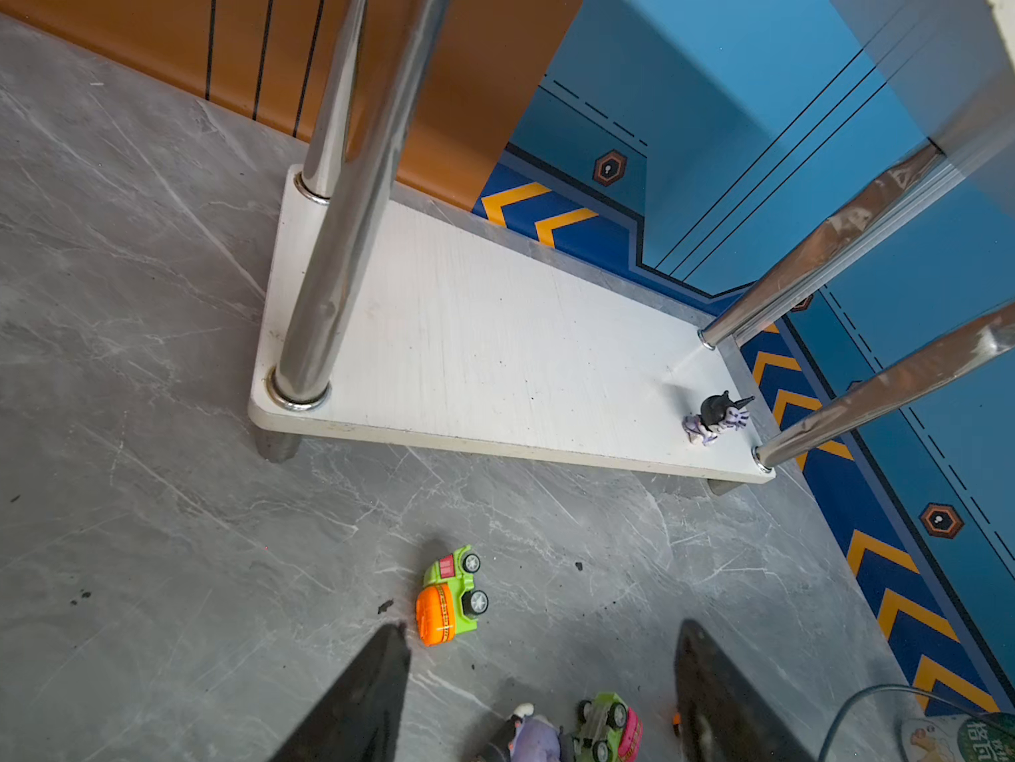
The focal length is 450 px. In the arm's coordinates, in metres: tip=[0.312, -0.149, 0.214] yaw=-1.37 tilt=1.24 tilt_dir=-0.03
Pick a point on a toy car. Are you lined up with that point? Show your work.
Toy car: pixel (451, 601)
Spot straight below the gripper: (306, 739)
Offset right in the picture ≈ 0.056 m
Offset up in the picture ≈ 0.063 m
Picture right, in the arm's axes = (cos(yaw), sin(yaw)) = (cos(-1.37), sin(-1.37)) = (0.199, -0.980)
Picture up, in the arm's axes = (-sin(yaw), cos(yaw)) = (0.980, 0.199)
Move = offset right × picture right + offset up × picture up = 0.056 × (0.199, -0.980) + 0.063 × (0.980, 0.199) = (0.073, -0.042) m
Target = tip + move = (0.312, -0.149) + (0.073, -0.042) = (0.385, -0.191) m
Length of the move = √(0.073² + (-0.042)²) = 0.084 m
Lined up (within 0.02 m)? 0.084 ≥ 0.02, so no
